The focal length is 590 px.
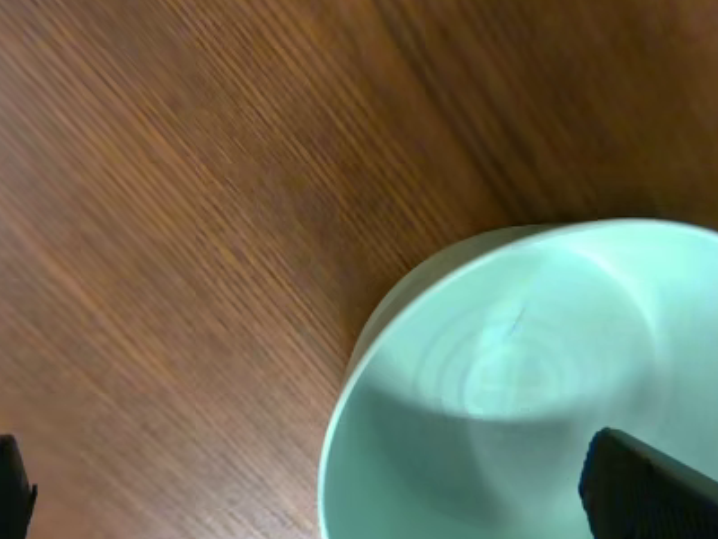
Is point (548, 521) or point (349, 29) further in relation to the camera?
point (548, 521)

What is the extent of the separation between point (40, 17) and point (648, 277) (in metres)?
0.173

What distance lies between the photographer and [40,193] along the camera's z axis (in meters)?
0.151

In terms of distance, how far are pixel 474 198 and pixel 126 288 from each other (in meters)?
0.101

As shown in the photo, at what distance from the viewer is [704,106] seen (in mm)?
164

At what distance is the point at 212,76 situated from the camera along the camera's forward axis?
0.484 feet

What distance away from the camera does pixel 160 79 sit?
5.76 inches

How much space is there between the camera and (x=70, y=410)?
16.9 cm

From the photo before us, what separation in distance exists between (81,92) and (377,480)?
5.29 inches

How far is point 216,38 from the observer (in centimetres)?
14.5

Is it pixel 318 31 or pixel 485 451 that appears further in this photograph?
pixel 485 451

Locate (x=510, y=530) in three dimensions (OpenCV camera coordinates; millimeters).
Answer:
(46, 81, 185)

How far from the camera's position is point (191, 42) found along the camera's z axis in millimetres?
145

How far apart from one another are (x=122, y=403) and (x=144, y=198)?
0.062 meters

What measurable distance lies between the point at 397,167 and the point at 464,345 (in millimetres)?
56

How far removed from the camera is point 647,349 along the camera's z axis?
0.583 ft

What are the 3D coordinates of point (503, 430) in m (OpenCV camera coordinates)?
(0.044, 0.049, 0.182)

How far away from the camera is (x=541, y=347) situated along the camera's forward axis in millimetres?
176

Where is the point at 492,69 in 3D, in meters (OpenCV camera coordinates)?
(0.035, -0.053, 0.155)

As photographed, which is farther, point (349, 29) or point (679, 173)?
point (679, 173)

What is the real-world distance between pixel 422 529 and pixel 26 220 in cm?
14.3
